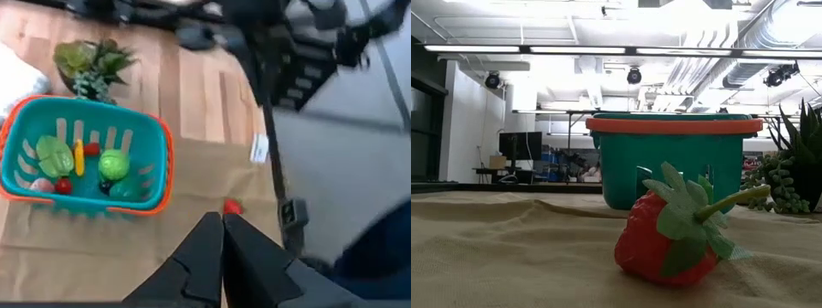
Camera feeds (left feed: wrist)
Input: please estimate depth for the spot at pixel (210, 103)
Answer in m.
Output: Approximately 0.733 m
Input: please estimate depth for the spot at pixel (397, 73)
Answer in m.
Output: Approximately 2.534 m
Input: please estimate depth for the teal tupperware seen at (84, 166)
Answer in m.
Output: Approximately 0.576 m
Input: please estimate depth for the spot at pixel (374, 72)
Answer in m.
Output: Approximately 2.458 m
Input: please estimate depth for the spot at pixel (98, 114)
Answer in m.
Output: Approximately 0.543 m
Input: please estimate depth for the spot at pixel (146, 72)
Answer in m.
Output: Approximately 0.721 m
